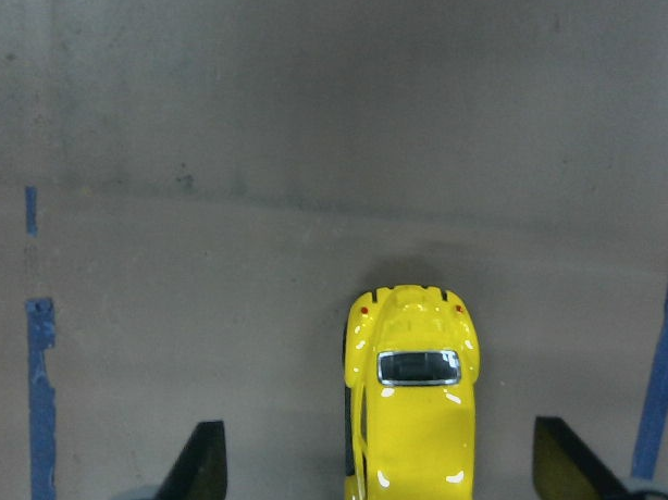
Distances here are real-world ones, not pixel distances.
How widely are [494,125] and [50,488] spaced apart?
224mm

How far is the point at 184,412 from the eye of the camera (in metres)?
0.198

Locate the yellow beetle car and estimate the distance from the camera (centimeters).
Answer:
(412,423), 15.5 centimeters

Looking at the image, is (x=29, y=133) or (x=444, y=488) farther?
(x=29, y=133)

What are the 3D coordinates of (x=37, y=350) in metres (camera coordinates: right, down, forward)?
(-0.113, 0.039, 0.194)

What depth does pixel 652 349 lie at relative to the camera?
191mm

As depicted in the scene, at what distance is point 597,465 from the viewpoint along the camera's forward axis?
11.6 cm

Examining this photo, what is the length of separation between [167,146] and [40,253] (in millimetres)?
63

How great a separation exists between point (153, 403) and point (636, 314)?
0.189 meters

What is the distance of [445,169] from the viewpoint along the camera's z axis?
180 millimetres

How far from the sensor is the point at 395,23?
172 mm

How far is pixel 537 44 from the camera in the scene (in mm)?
172

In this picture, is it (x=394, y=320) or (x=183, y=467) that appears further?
(x=394, y=320)

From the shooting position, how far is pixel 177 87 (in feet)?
0.579

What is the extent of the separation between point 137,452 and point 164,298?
0.214 feet

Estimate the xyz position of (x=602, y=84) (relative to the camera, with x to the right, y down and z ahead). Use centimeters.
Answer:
(9.5, -5.9, 17.4)

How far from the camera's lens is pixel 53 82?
0.177m

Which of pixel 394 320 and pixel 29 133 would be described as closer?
pixel 394 320
